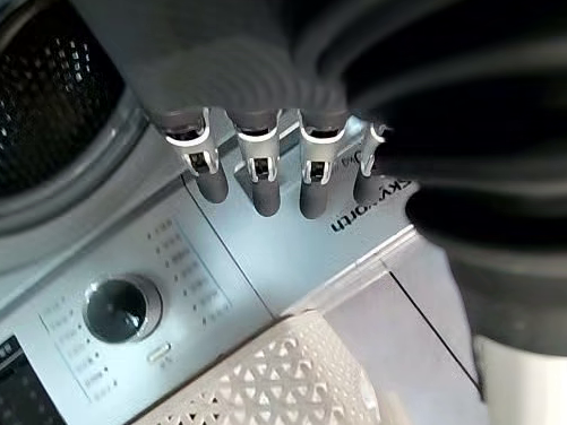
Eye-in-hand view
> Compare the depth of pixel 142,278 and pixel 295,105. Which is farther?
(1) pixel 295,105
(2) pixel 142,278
(2)
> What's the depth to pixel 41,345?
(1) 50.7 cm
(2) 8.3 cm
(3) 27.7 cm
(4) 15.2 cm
(3)
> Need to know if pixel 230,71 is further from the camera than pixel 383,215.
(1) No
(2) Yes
(1)
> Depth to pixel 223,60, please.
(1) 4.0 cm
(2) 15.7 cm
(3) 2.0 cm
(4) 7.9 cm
(4)
